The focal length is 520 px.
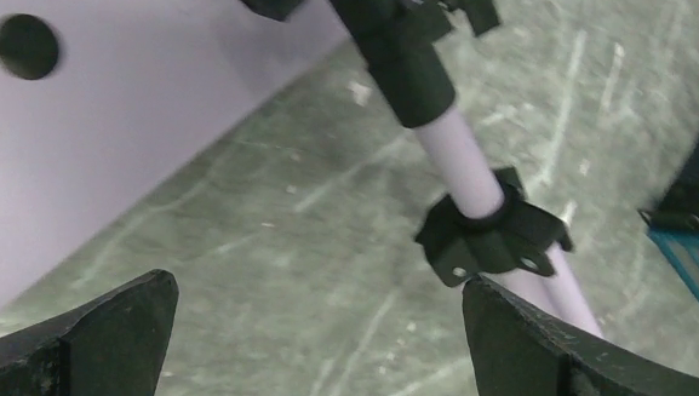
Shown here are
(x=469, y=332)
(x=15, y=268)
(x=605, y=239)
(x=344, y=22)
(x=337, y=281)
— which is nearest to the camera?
(x=469, y=332)

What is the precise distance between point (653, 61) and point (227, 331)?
35.1 centimetres

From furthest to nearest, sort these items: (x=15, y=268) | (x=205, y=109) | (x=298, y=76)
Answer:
(x=298, y=76), (x=205, y=109), (x=15, y=268)

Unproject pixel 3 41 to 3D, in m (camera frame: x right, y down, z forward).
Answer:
(-0.131, -0.059, 0.196)

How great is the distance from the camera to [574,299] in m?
0.224

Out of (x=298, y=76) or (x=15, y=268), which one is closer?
(x=15, y=268)

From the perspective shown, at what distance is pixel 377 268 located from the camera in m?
0.289

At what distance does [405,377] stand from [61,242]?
0.653ft

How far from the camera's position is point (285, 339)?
0.266 meters

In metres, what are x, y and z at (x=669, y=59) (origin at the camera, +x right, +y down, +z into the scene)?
(0.237, -0.102, 0.394)

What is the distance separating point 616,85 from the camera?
14.49 inches

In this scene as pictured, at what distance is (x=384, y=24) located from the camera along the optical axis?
6.94 inches

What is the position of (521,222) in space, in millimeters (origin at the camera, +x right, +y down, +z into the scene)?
(71, 10, 218)

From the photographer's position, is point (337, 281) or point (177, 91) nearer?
point (177, 91)

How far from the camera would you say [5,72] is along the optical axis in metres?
0.198

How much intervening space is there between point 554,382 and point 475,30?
135 millimetres

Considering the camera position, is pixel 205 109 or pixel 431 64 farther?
pixel 205 109

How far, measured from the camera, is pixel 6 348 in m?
0.086

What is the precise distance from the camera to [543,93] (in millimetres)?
336

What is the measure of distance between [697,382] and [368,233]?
213 mm

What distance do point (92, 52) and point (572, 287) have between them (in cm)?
22.2

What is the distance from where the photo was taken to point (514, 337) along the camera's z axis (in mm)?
105

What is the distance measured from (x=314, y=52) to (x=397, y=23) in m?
0.088
